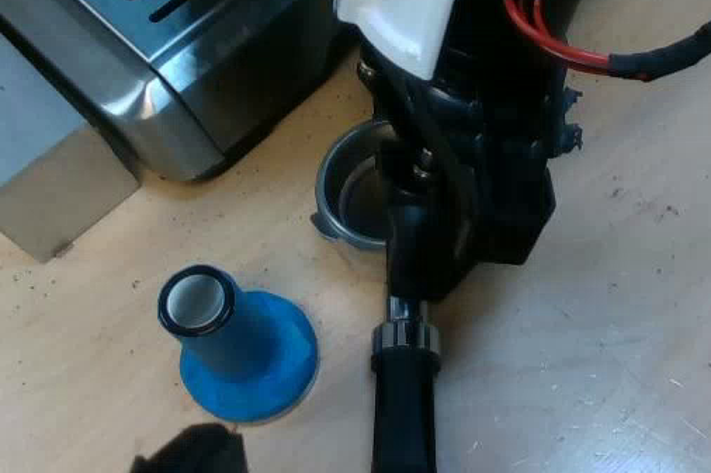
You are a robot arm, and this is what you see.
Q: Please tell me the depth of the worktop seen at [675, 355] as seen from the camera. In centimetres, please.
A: about 33 cm
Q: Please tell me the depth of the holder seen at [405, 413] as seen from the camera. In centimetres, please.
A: about 29 cm
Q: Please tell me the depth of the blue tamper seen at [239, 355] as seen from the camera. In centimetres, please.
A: about 29 cm
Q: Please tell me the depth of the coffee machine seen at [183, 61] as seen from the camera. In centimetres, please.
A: about 32 cm
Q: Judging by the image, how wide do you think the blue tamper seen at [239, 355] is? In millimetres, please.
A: about 49 mm
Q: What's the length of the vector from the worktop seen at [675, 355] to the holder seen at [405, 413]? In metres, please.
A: about 0.11 m
